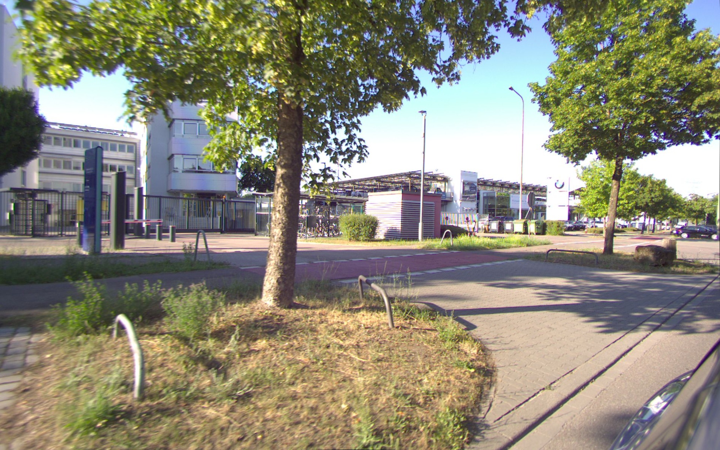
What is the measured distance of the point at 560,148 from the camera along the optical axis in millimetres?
15878

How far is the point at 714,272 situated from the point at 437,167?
5675 centimetres

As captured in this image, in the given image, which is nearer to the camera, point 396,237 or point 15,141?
point 396,237

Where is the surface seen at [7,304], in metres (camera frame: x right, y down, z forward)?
(-4.74, 1.10, 5.08)

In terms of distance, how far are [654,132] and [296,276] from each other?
1737 cm

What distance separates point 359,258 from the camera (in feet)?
36.8

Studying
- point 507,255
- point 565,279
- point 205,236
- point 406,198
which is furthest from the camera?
point 406,198

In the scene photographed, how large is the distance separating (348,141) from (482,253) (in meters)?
9.72

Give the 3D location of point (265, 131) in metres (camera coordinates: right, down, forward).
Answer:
(-1.23, -1.18, 5.08)

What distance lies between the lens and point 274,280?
7.36 meters

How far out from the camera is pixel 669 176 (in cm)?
4897

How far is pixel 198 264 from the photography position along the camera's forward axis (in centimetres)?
905

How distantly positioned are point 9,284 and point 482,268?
1008cm

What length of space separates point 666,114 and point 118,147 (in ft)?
265

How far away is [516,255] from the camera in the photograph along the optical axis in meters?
13.7

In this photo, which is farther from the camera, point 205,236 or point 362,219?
point 362,219

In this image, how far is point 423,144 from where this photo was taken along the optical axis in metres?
21.7

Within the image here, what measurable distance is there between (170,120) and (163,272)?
18.3ft

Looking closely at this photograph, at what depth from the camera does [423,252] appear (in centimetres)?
1339

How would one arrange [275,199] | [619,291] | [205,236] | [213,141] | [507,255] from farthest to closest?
[507,255]
[205,236]
[619,291]
[213,141]
[275,199]

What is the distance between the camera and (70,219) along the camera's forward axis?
6286 cm

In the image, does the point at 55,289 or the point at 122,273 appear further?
the point at 122,273

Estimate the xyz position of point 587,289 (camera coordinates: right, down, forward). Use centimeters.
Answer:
(484, 139, 777)
